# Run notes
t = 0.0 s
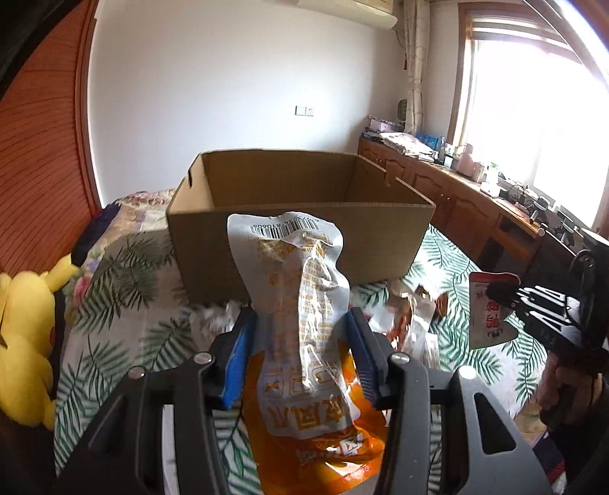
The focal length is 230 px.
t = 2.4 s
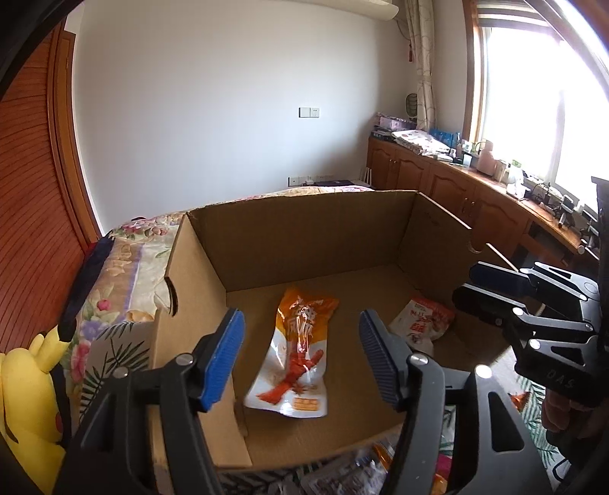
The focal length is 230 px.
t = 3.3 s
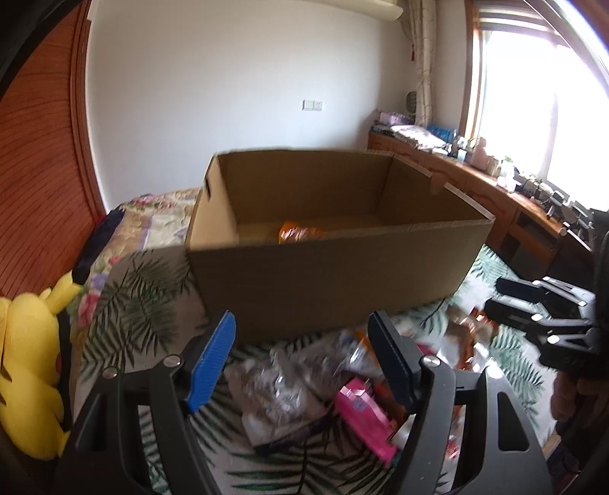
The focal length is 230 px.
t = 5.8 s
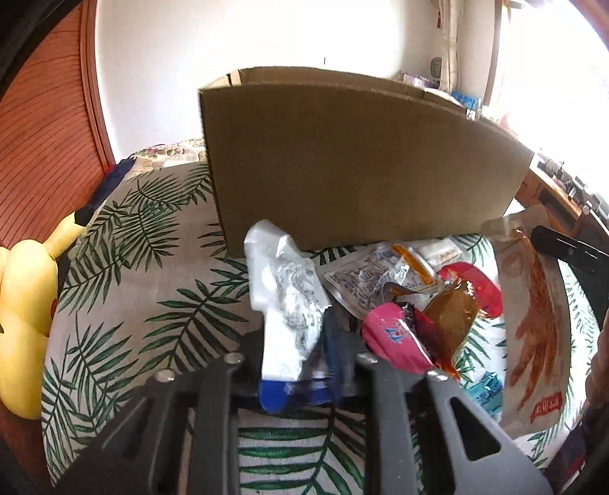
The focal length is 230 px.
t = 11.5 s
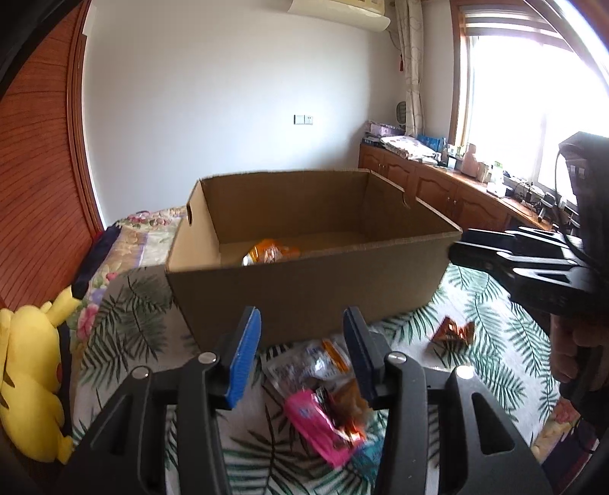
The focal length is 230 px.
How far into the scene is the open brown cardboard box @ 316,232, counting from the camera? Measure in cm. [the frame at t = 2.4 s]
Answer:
28.8 centimetres
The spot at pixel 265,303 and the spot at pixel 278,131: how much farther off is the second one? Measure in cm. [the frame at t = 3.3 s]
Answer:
158.2 centimetres
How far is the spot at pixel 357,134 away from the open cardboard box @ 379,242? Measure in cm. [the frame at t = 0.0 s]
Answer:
215.3 centimetres
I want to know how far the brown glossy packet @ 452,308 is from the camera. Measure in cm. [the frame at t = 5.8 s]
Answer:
11.5 centimetres
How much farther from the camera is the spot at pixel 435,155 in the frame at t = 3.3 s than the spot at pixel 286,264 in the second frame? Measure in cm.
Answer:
101.9 centimetres
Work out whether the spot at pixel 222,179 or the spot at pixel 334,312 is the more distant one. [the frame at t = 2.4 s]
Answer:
the spot at pixel 222,179
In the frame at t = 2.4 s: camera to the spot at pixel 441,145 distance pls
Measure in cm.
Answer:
137.0 centimetres
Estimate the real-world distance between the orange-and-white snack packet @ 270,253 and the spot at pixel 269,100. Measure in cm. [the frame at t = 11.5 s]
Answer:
176.4 centimetres
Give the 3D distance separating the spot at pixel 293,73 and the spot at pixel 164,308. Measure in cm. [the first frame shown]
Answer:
202.8 centimetres
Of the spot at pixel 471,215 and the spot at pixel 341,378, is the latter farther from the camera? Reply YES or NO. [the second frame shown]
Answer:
NO
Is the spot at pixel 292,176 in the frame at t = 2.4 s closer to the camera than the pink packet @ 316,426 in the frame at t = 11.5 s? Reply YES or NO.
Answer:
NO
